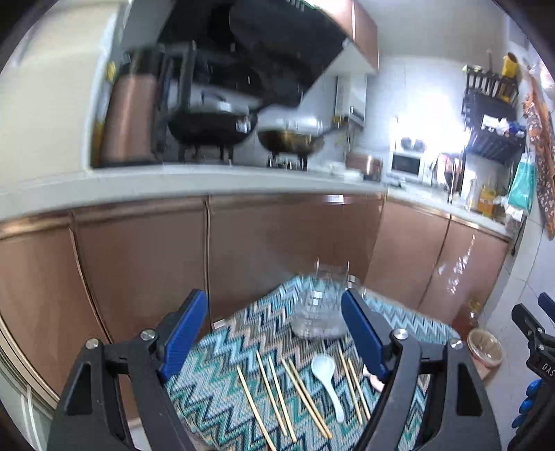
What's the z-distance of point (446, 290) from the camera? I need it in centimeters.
94.7 centimeters

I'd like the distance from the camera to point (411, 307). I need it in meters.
1.131 meters

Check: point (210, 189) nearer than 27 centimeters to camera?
no

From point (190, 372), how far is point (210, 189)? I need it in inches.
13.6 inches

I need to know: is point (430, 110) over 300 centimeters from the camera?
no

